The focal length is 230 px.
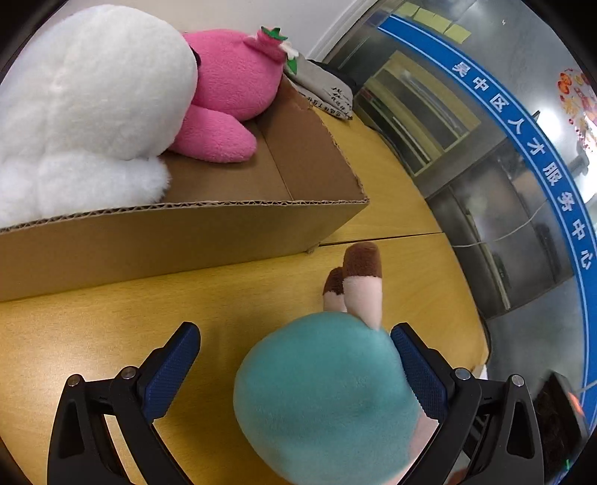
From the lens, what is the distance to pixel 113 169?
0.083 m

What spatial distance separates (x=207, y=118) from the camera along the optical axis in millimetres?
171

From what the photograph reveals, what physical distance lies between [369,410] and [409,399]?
2.4 cm

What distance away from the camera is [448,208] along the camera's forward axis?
0.540 meters

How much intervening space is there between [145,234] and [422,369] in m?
0.131

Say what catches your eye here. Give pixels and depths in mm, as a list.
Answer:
- cardboard box [208, 231]: 110 mm

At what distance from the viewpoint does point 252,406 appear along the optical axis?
0.285 ft

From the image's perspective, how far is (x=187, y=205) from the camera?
83 millimetres

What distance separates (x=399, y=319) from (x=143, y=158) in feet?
0.990

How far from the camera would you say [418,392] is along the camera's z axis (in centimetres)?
7.4

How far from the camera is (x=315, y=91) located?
1.452ft

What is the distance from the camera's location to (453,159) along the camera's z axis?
0.493m

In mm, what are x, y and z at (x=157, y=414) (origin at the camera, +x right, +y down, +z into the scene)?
(-49, 55, 55)

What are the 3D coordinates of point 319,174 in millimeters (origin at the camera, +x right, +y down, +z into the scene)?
(22, -77, 203)

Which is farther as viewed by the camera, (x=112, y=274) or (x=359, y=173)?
(x=359, y=173)

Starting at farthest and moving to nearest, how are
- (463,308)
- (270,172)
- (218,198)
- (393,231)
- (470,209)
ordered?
(470,209), (463,308), (393,231), (270,172), (218,198)

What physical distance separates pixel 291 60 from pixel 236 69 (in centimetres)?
5.8

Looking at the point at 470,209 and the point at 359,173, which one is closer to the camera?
the point at 359,173
